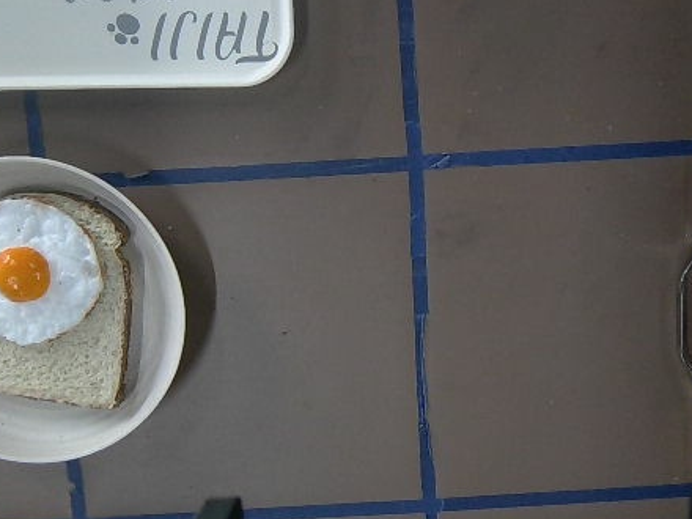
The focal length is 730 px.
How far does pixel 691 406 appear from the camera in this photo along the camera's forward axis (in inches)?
19.24

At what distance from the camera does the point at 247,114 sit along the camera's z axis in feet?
1.572

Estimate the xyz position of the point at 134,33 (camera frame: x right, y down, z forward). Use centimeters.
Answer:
(-13.4, -14.3, 47.5)

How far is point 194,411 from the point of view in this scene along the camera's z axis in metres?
0.513

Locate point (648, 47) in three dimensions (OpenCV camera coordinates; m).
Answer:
(0.194, -0.136, 0.454)

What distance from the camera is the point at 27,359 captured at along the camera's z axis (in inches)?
19.52

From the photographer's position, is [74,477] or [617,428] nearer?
[617,428]

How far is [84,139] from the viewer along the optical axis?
490 mm

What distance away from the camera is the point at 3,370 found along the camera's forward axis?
0.498 metres

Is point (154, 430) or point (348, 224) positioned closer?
point (348, 224)

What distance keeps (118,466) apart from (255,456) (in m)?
0.095

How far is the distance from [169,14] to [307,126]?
0.363 feet

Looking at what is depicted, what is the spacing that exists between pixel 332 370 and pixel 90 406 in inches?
6.27

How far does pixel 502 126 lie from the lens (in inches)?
18.45

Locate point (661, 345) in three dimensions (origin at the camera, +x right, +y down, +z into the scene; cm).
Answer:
(21.5, 5.9, 48.4)

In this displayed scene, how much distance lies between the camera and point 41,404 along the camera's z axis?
1.685ft

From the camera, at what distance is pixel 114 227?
47.9cm

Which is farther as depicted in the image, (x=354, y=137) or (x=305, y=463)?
(x=305, y=463)

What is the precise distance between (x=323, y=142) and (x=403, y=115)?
5.5cm

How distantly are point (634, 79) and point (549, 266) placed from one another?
133 mm

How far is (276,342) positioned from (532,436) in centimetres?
18.8
